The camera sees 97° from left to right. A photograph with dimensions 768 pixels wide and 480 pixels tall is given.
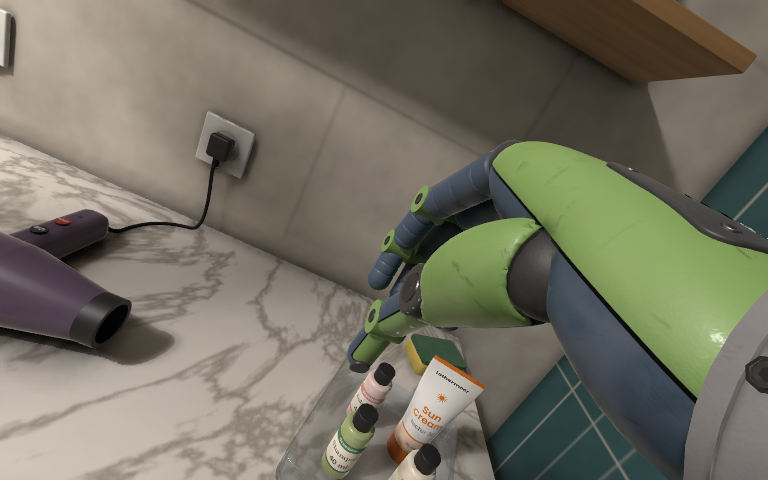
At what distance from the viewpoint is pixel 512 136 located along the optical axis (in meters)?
0.564

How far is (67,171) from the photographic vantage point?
23.18 inches

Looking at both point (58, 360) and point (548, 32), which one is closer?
point (58, 360)

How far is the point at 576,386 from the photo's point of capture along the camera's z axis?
2.166ft

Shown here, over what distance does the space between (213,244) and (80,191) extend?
22.1 centimetres

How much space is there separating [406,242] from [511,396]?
743 mm

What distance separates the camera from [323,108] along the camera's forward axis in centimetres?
55.9

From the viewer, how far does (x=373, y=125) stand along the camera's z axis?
56.6cm

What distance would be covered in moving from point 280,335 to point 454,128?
16.74 inches

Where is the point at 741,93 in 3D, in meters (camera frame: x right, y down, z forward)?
(0.556, -0.228, 0.528)

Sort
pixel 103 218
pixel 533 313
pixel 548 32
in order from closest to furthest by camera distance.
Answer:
pixel 533 313 < pixel 103 218 < pixel 548 32

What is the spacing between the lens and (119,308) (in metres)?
0.362

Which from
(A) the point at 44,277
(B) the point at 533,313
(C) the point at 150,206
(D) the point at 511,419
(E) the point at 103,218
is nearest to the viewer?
(B) the point at 533,313

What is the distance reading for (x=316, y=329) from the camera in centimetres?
53.6

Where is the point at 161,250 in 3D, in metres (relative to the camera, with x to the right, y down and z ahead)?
(-0.346, 0.016, 0.527)

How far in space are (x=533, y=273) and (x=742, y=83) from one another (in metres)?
0.729

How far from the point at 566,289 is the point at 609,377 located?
0.016 meters

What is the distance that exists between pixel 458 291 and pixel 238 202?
61.2 cm

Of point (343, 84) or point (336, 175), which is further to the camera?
point (336, 175)

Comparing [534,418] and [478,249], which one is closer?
[478,249]

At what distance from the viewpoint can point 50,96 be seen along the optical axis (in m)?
0.569

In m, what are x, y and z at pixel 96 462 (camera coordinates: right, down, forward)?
(-0.235, 0.182, 0.277)

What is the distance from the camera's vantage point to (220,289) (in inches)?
20.23
